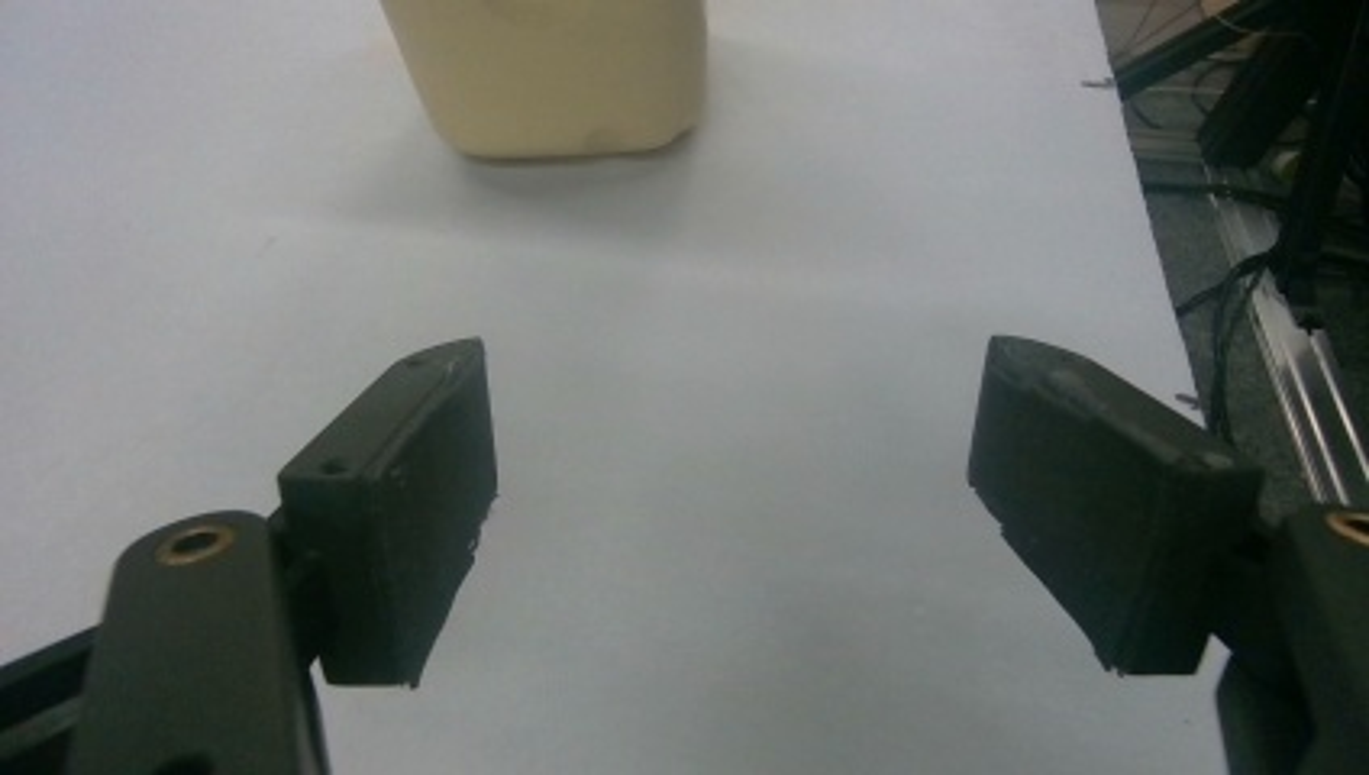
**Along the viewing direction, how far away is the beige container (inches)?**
7.4 inches

